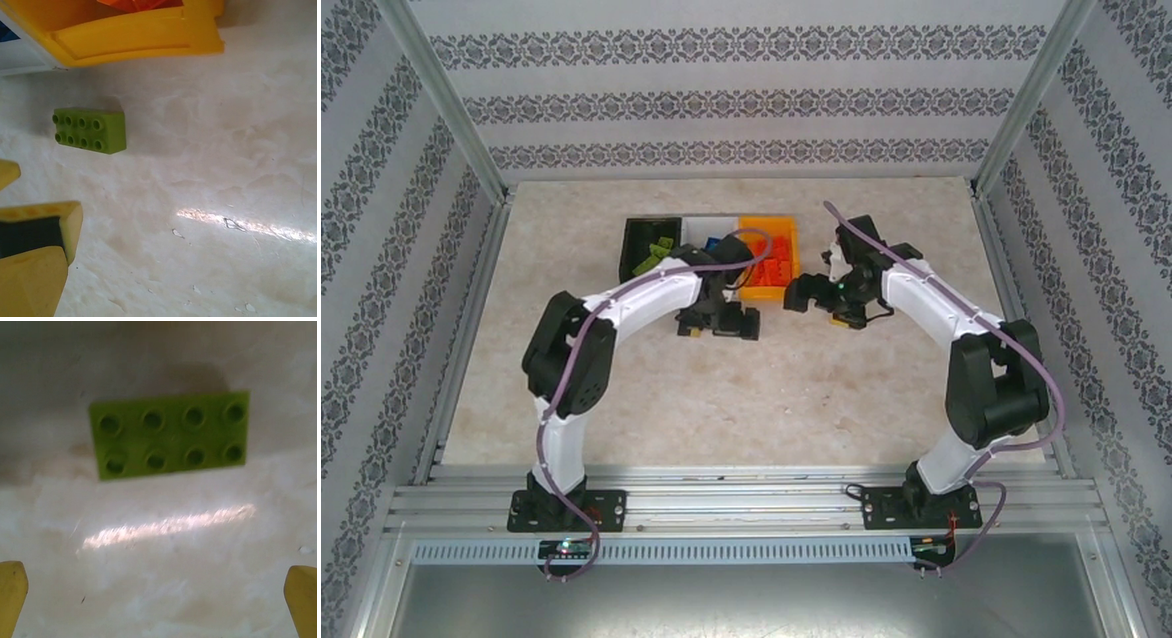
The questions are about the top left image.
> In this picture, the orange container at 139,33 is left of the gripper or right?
left
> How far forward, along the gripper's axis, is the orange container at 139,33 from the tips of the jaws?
about 0.090 m
